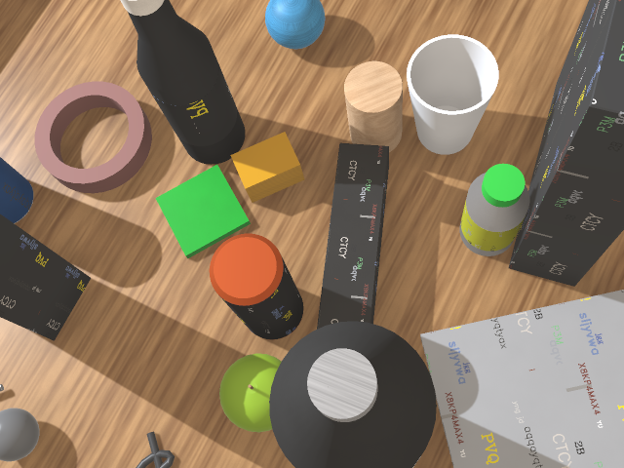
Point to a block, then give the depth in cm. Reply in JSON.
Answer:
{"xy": [268, 167], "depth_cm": 66.8}

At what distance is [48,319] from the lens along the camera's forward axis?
2.124 ft

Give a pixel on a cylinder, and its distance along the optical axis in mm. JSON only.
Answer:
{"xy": [374, 104], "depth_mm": 620}

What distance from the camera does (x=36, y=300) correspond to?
2.029 ft

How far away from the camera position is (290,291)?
0.574m

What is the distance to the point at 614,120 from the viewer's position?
1.254 feet

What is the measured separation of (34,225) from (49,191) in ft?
0.116

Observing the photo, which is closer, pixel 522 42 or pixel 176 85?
pixel 176 85

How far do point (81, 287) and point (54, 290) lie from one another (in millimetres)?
42

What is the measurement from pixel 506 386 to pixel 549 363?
1.57 inches

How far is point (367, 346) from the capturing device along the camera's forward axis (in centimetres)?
37.4

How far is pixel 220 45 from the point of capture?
0.753 metres

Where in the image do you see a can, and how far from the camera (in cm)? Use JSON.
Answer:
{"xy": [256, 286], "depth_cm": 53.0}

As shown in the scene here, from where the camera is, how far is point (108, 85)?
2.375 ft

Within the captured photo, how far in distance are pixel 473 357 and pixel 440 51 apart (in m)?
0.253

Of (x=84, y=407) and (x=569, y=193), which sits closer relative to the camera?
(x=569, y=193)

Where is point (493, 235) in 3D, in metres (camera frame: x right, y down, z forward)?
(0.144, 0.001, 0.604)

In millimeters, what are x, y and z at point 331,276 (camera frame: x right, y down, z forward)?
(16, 35, 622)

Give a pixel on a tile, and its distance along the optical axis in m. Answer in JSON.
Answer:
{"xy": [202, 211], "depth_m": 0.689}

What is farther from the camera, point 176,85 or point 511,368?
point 511,368

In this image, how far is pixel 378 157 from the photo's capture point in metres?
0.651
